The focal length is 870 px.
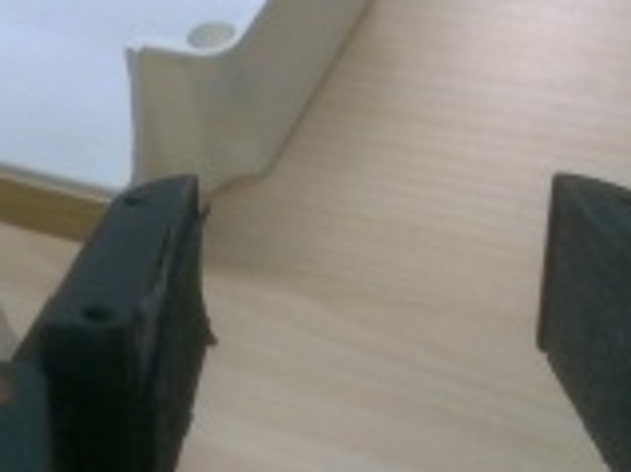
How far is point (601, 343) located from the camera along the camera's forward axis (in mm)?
87

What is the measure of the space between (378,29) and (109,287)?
33.8 centimetres

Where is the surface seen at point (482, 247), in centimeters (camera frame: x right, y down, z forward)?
(5.8, 0.4, 30.3)

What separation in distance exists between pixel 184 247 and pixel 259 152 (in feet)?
0.762

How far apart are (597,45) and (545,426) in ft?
0.616

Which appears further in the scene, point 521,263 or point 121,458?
point 521,263

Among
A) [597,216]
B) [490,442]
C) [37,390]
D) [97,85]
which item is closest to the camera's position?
[37,390]

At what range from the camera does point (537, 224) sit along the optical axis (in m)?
0.309

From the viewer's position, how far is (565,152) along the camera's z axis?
1.086ft

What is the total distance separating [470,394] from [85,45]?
10.01 inches

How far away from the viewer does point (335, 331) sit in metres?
0.287

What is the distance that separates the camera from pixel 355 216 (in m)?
0.320

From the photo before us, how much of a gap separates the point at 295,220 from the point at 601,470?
13.6cm

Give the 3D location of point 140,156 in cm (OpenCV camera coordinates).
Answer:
(-5.9, -2.7, 29.1)

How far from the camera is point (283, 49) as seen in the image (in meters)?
0.305

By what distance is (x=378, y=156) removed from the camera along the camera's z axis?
34.0 cm

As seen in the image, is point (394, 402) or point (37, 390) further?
point (394, 402)

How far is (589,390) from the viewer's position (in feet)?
0.298

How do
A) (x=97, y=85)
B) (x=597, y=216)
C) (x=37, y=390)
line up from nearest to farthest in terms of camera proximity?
(x=37, y=390) < (x=597, y=216) < (x=97, y=85)

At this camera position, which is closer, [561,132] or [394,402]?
[394,402]

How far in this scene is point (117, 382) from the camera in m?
0.072

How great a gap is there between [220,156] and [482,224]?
9.8 centimetres

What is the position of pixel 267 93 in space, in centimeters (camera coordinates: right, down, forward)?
(-1.7, -5.1, 30.4)
